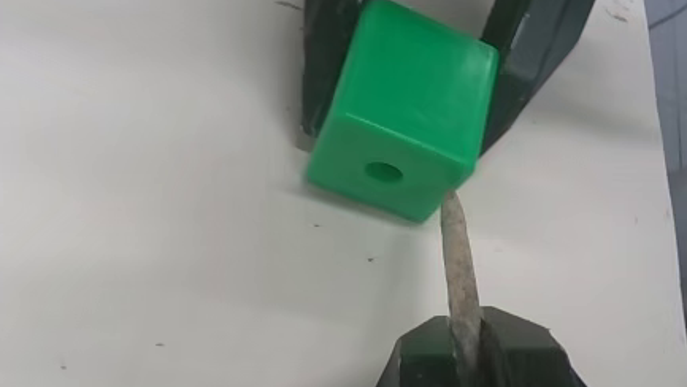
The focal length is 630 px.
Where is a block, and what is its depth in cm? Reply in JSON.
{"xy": [400, 138], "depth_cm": 11.2}
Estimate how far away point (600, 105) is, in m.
0.174
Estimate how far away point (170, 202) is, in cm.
12.3
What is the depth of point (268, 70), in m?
0.141
